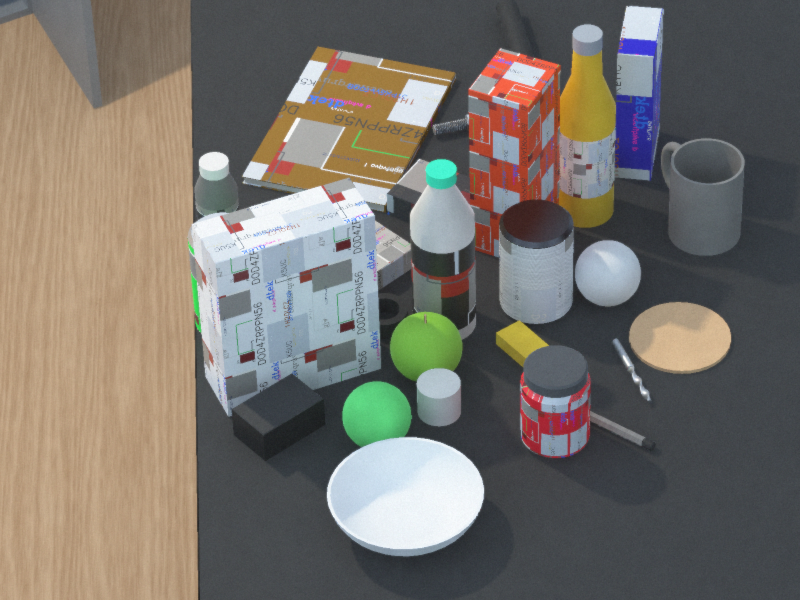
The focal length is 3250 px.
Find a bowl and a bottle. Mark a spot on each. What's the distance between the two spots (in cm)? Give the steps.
Bowl: pixel (405, 496), depth ≈ 310.3 cm
Bottle: pixel (587, 134), depth ≈ 331.0 cm
Difference in the image plane ≈ 40.1 cm
Depth difference = 331.0 - 310.3 = 20.7 cm
Total distance = sqrt(difference in the image plane^2 + depth difference^2) = sqrt(40.1^2 + 20.7^2) = 45.1 cm
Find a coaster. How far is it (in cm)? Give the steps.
Position in the image: (680, 337)
Edge pixels: (629, 338), (730, 338)
Apparent span = 730 - 629 = 101 px
Physical span ≈ 10.1 cm
Distance = focal length * physical span / apparent span = 3250 * 10.1 / 101 = 325.0 cm
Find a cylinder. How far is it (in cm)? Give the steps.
Position in the image: (439, 397)
Edge pixels: (439, 368), (439, 425)
Apparent span = 425 - 368 = 57 px
Physical span ≈ 5.6 cm
Distance = focal length * physical span / apparent span = 3250 * 5.6 / 57 = 319.3 cm
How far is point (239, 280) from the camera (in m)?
3.09
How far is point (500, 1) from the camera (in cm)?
365.1
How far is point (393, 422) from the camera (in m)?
3.12
